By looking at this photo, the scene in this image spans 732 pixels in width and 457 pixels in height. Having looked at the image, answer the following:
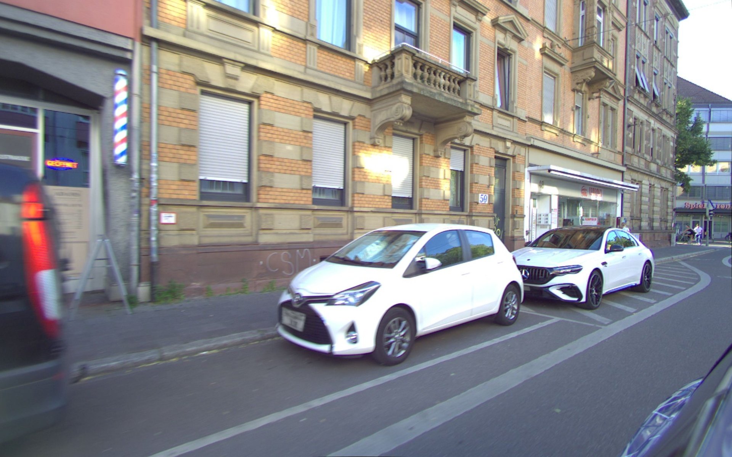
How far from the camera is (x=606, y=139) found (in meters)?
19.7

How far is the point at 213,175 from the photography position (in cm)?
739

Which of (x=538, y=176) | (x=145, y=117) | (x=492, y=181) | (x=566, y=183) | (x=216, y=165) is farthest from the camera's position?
(x=566, y=183)

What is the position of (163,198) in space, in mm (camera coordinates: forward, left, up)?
(6484, 3387, 414)

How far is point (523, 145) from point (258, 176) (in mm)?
10560

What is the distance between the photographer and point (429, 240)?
4.66 meters

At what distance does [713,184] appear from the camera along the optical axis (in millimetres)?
47283

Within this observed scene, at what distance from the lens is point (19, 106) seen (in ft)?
20.3

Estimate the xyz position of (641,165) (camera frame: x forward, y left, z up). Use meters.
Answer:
(22.31, -16.50, 3.35)

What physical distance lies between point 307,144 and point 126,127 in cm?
346

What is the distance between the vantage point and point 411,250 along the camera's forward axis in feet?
14.8

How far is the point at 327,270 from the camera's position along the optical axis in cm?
456

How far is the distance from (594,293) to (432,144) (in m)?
5.69

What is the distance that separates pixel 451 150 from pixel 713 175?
5458 cm

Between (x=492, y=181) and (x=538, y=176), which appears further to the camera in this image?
(x=538, y=176)

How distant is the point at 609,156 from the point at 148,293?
2148 centimetres

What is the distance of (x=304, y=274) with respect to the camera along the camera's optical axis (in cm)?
473

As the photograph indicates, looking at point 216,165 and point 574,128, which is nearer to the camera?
point 216,165

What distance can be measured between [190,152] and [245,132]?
1305 mm

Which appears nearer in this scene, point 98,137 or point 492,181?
point 98,137

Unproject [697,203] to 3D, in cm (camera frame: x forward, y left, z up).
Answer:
(4723, -4192, 247)

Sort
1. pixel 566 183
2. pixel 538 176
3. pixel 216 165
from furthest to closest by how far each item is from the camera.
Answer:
pixel 566 183
pixel 538 176
pixel 216 165

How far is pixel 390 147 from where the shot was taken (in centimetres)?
992
